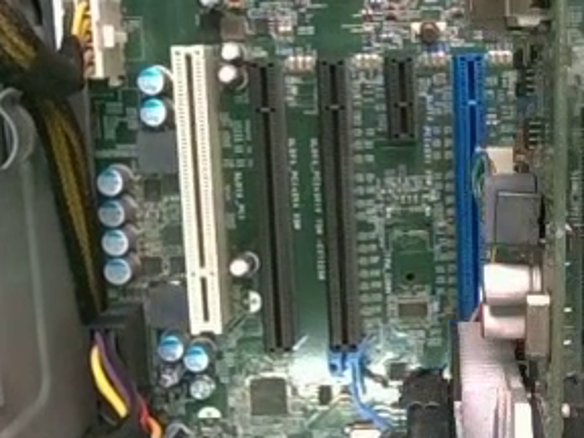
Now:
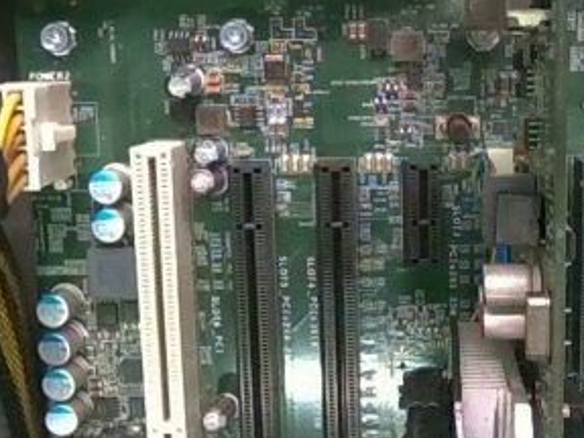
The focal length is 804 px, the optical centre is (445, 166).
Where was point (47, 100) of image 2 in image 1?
[106, 9]
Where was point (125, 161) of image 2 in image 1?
[165, 62]
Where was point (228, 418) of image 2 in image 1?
[251, 269]
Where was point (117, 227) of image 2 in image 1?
[160, 113]
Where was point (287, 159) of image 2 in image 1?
[294, 60]
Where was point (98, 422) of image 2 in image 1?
[145, 278]
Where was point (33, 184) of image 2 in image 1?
[98, 72]
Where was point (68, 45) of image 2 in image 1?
out of view
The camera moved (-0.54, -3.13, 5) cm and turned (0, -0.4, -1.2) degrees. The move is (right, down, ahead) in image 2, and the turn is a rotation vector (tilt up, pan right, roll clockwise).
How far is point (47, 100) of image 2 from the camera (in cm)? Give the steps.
In image 1: (106, 9)
Lens distortion: small
Corrected for the turn = (106, 9) rotated by (0, 0.4, 1.2) degrees = (116, 2)
Parallax in y = 2 - 100 = -98 px
Pixels from centre = 2 - 166 = -164 px
Depth = (focal length * move down - pixels from centre * move ahead) / parallax = (804 * (-3.13) - (-164) * 5) / (-98) = (-2516.52 - (-820)) / (-98) = -1696.52 / (-98) = 17.3 cm
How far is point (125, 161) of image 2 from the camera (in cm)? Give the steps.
In image 1: (165, 62)
Lens distortion: small
Corrected for the turn = (165, 62) rotated by (0, 0.4, 1.2) degrees = (174, 56)
Parallax in y = 56 - 161 = -105 px
Pixels from centre = 56 - 166 = -110 px
Depth = (focal length * move down - pixels from centre * move ahead) / parallax = (804 * (-3.13) - (-110) * 5) / (-105) = (-2516.52 - (-550)) / (-105) = -1966.52 / (-105) = 18.7 cm
